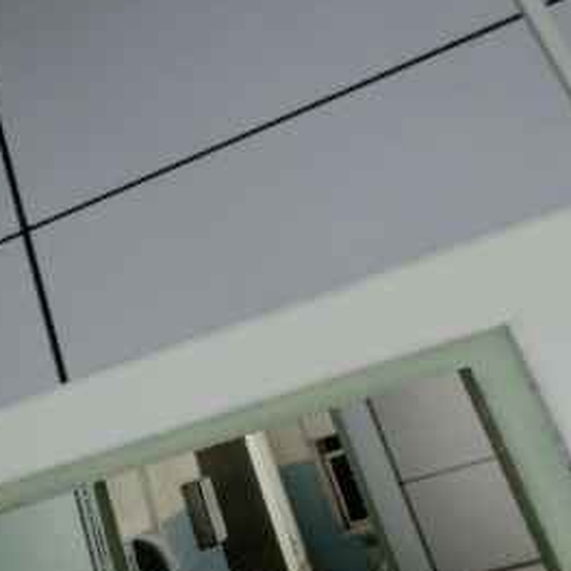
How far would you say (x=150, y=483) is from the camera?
6110 millimetres

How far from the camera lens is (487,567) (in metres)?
3.84

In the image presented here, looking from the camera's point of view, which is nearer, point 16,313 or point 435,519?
point 16,313

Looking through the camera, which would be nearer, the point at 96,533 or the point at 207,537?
the point at 96,533

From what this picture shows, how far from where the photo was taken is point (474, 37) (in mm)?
901

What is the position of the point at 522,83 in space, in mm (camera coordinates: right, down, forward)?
(266, -242, 886)

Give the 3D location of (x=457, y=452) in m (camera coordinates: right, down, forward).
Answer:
(0.81, 0.83, 3.93)

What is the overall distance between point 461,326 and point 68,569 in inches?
150

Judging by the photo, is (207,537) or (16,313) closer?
(16,313)

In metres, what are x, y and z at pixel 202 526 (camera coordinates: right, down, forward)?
(-0.84, 2.24, 6.76)

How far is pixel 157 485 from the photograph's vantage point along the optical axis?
625 cm

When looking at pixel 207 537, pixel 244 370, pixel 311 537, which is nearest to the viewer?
pixel 244 370

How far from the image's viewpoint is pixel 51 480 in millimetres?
910

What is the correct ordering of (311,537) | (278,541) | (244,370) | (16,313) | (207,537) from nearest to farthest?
1. (244,370)
2. (16,313)
3. (207,537)
4. (278,541)
5. (311,537)

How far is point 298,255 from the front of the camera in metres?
0.90

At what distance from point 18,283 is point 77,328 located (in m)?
0.12

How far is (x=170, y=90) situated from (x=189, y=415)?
44 centimetres

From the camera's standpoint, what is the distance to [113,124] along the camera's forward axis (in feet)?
3.14

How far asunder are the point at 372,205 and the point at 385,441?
3237 mm

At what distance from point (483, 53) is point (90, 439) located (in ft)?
2.25

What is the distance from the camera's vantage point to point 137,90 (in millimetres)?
958

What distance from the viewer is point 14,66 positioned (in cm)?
99

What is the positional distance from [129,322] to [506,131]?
52cm
